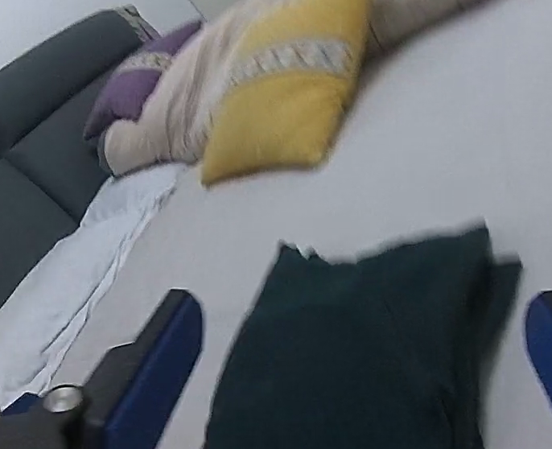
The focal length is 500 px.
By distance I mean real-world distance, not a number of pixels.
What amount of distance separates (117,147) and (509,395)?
1.281 m

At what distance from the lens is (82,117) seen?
1778 millimetres

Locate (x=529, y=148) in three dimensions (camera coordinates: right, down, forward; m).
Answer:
(0.238, -0.069, 0.419)

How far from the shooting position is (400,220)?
1.618 feet

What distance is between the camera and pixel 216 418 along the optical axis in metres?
0.387

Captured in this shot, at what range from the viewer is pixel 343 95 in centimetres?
76.0

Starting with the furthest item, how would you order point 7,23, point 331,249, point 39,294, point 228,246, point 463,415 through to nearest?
point 7,23 > point 39,294 > point 228,246 > point 331,249 > point 463,415

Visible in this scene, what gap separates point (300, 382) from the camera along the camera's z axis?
0.356 meters

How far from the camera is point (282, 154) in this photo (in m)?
0.775

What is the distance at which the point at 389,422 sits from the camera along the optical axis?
27.9cm

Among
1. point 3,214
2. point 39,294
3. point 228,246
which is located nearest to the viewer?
point 228,246

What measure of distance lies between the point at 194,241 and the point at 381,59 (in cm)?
49.8

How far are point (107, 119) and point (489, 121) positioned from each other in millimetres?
1181

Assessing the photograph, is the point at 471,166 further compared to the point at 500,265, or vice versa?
the point at 471,166

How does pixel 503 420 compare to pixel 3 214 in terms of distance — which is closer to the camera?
pixel 503 420

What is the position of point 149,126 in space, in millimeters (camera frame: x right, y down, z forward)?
(-349, -256, 1301)

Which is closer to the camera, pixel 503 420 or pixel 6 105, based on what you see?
pixel 503 420

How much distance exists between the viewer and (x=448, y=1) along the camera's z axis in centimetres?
75.5

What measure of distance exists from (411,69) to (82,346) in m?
0.810

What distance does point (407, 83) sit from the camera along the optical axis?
2.477 feet

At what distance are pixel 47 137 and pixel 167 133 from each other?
2.183 ft

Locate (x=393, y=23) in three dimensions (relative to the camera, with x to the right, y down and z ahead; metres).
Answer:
(0.206, -0.361, 0.823)

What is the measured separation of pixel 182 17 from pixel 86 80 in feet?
3.314
